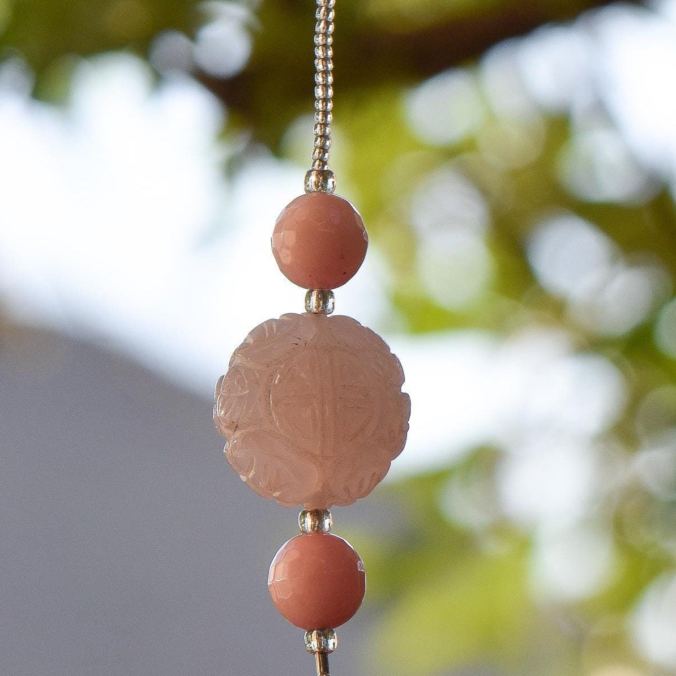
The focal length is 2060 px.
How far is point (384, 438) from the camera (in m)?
0.226
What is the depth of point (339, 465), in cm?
22.4
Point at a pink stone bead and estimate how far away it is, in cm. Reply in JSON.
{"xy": [311, 410], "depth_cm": 22.4}
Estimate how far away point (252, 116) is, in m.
0.292
